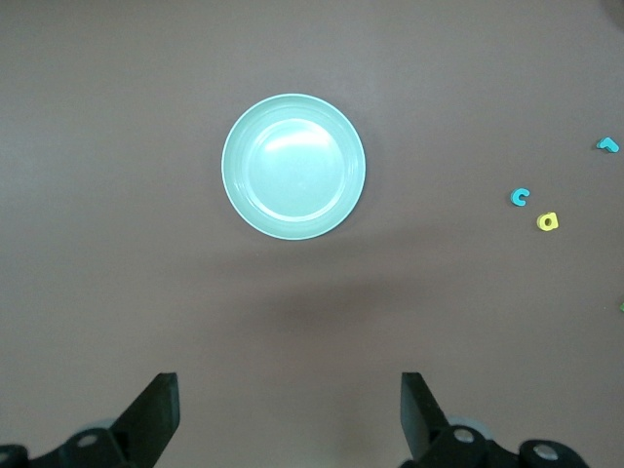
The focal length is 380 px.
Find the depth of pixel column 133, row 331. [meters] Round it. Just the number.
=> 0.60
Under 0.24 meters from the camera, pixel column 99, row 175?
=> No.
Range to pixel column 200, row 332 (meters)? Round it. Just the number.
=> 0.59
